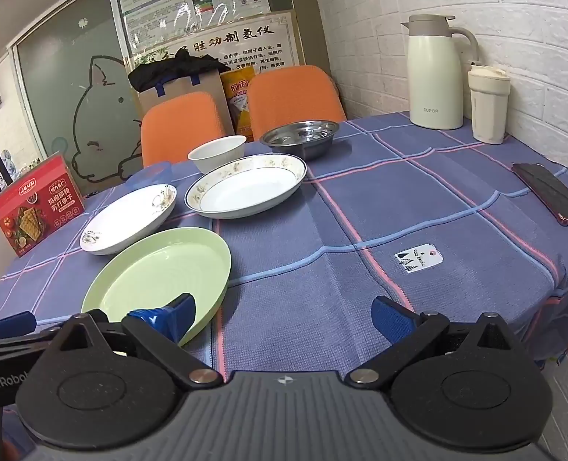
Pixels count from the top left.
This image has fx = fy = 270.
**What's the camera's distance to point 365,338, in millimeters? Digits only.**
172

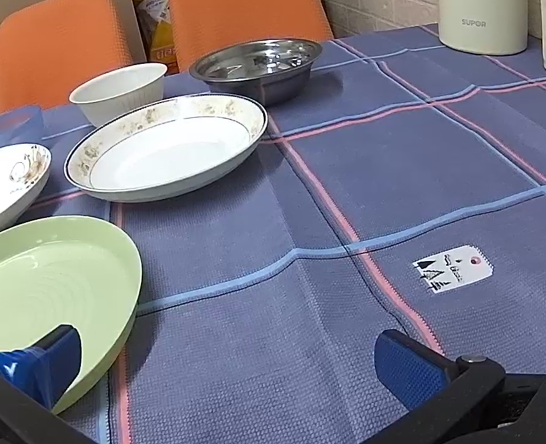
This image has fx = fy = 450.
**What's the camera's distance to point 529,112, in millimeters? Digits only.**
376

